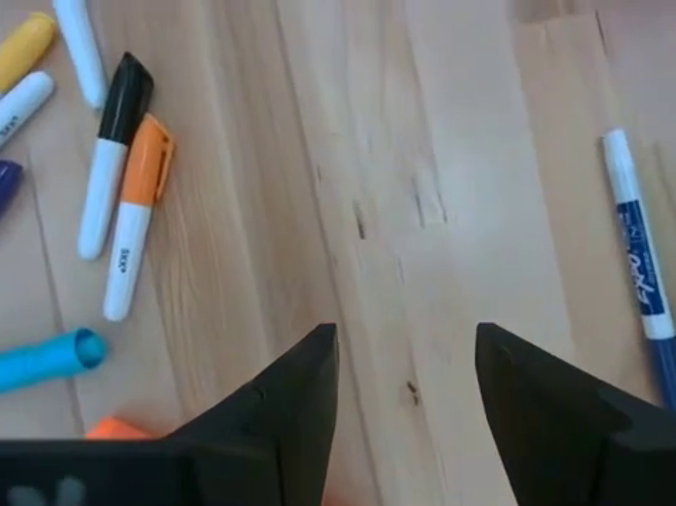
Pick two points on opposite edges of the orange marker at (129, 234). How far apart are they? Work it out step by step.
Actual size ≈ 8.5 cm
Edge pixels: (107, 319), (159, 123)
Size in pixels = √((159 − 107)² + (319 − 123)²) = 203 px
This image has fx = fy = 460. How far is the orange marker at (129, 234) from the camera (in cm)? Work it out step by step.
Depth = focal length × actual size ÷ size in pixels = 460 × 8.5 ÷ 203 = 19.3 cm
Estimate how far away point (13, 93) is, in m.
0.194
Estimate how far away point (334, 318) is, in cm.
20.2
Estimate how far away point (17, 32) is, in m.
0.193
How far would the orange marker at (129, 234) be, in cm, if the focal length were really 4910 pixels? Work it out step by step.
Depth = focal length × actual size ÷ size in pixels = 4910 × 8.5 ÷ 203 = 205.6 cm
